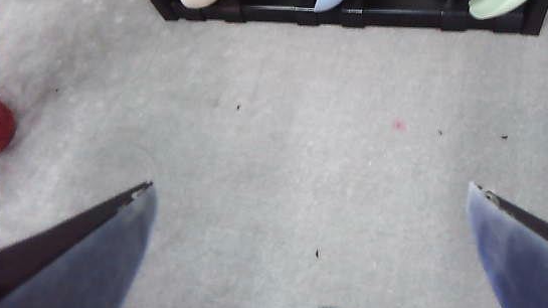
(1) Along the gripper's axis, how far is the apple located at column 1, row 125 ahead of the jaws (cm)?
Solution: 30.0
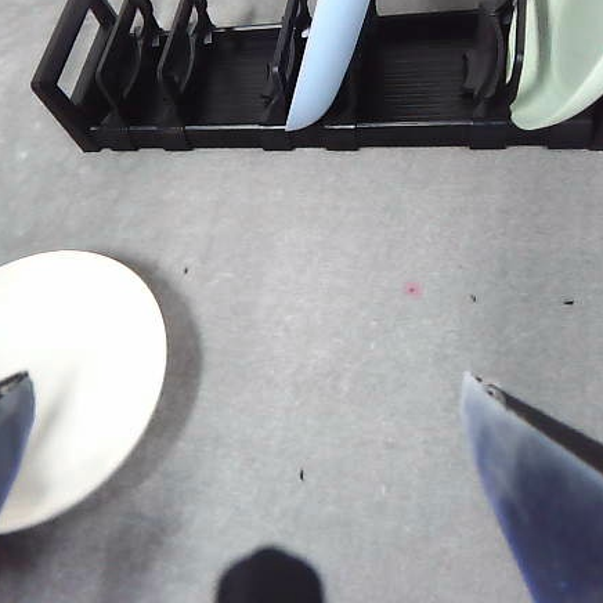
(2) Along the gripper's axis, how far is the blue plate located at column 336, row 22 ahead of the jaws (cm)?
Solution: 23.6
